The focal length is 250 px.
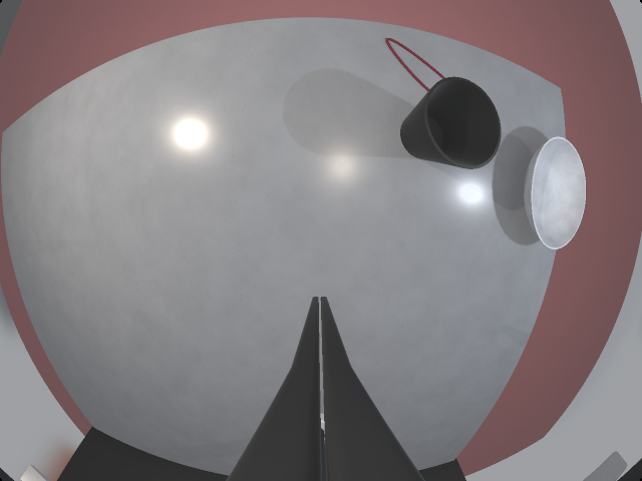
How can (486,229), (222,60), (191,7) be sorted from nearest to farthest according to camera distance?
1. (222,60)
2. (486,229)
3. (191,7)

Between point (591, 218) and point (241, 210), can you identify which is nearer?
point (241, 210)

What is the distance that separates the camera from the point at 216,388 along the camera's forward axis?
1.222 feet

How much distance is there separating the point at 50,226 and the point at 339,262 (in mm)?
571

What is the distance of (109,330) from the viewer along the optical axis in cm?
34.1

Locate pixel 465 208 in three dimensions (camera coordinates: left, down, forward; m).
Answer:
(-0.202, -0.044, 0.304)

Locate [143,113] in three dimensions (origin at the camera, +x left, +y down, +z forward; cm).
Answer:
(24.9, -17.8, 25.5)

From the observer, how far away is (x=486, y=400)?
42.1cm

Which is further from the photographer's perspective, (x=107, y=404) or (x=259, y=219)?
(x=107, y=404)

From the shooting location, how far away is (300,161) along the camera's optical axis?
28.4 centimetres

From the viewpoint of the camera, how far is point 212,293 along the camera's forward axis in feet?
1.06

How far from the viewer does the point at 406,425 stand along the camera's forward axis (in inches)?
16.52

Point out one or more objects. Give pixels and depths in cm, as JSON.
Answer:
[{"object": "bowl", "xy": [555, 192], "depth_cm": 29.5}, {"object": "cup", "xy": [453, 125], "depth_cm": 24.7}]

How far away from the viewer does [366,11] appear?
2.969 ft

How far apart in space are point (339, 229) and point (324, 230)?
1.9 cm

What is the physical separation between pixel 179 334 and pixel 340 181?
0.34 m

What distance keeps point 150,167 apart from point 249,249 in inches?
7.20

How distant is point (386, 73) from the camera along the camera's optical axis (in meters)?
0.26
